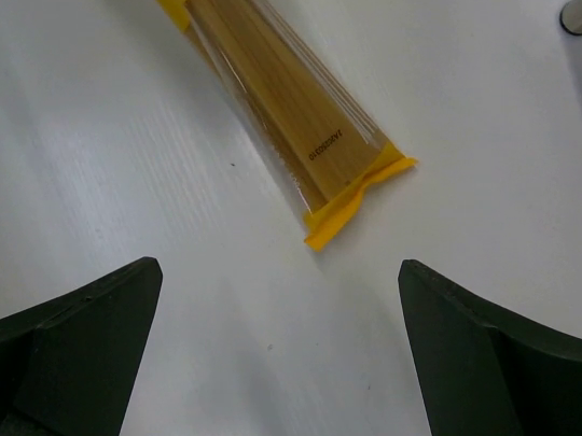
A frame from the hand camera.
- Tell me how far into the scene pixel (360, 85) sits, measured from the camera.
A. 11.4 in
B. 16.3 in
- A.
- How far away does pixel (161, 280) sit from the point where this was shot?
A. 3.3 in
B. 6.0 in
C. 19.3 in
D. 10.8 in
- B.
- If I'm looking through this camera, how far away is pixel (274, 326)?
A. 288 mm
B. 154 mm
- A.
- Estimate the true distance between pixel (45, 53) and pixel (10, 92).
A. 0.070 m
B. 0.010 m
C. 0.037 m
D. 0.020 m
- C.
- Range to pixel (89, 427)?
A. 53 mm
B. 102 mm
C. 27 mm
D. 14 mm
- B.
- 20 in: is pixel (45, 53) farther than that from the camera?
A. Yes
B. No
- B.
